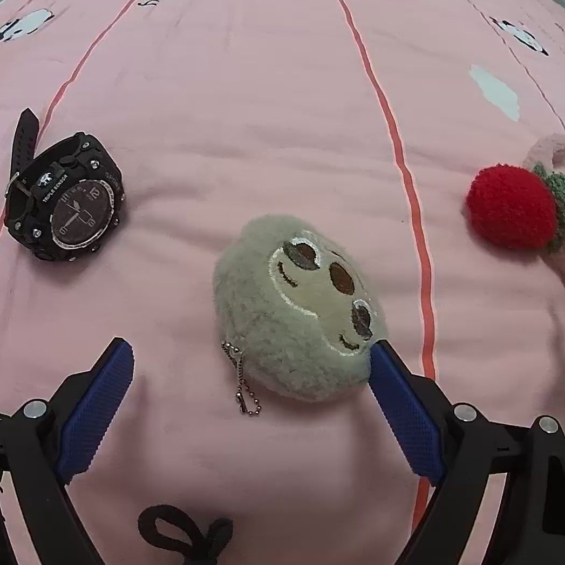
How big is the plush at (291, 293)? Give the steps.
Real size ≈ 7.3 cm
Endpoints: (269, 214), (322, 402)
Size in pixels = √((322 − 269)² + (402 − 214)²) = 195 px
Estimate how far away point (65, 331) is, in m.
0.144
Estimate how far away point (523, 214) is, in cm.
13.6
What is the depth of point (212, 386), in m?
0.135
